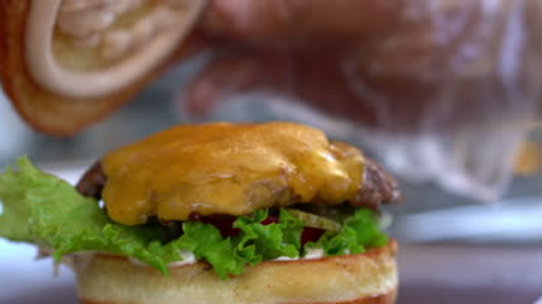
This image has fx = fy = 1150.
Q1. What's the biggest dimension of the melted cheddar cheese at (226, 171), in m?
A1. 0.084 meters.

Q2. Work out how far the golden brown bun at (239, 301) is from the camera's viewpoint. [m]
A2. 0.376 meters.

